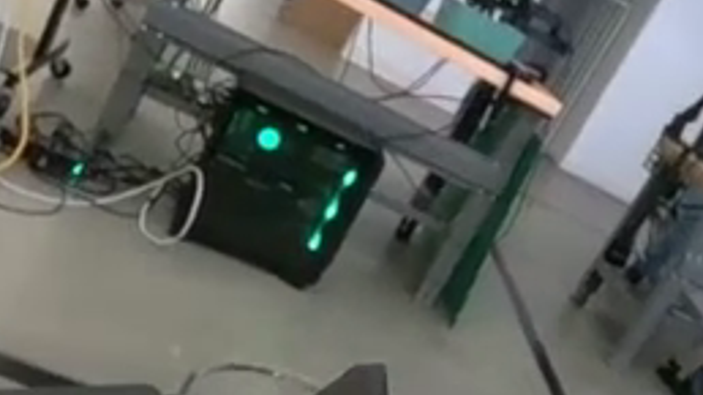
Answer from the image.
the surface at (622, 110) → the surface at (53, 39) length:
2.5 meters.
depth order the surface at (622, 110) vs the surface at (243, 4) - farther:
The surface at (622, 110).
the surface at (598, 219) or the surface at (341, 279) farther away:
The surface at (598, 219).
